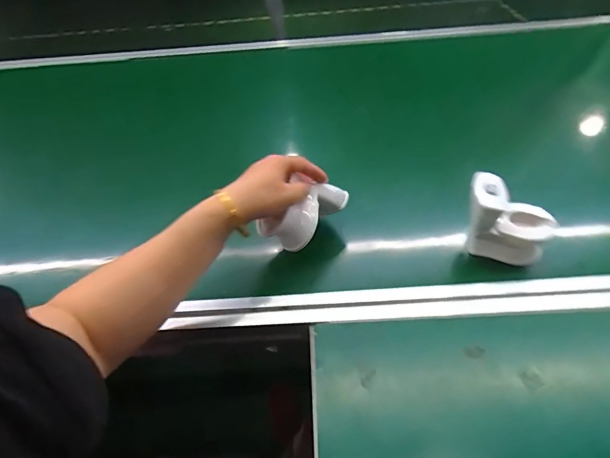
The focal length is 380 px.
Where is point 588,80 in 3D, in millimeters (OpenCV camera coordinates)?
(835, -437, 1129)

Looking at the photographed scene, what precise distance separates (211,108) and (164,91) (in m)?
0.140

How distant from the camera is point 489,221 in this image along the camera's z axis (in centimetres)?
45.4

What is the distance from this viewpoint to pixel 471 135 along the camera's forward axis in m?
1.360

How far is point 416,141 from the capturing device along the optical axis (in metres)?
1.396

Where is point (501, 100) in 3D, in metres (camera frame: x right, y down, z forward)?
(0.635, -0.413, 1.240)

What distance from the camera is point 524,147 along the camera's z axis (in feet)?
4.777

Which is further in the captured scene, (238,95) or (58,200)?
(58,200)

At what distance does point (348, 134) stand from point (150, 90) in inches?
26.35

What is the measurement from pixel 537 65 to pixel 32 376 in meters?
1.351

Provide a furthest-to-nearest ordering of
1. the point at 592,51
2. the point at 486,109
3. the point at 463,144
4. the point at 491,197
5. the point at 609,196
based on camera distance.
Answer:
the point at 609,196
the point at 463,144
the point at 486,109
the point at 592,51
the point at 491,197

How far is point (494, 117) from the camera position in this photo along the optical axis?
1.286 m

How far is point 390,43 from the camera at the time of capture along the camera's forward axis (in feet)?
3.515

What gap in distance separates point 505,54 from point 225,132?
870 mm

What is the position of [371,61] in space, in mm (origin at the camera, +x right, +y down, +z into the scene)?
(196, -491, 1126)

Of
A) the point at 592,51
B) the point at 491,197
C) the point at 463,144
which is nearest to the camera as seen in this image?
the point at 491,197

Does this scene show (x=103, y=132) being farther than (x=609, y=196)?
No

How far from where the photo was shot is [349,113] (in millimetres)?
1319

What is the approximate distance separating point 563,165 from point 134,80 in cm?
159.3

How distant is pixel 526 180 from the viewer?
160.0 cm

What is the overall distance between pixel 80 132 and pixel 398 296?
1.359 meters

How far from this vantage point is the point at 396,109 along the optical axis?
1.298m

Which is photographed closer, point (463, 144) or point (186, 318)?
point (186, 318)
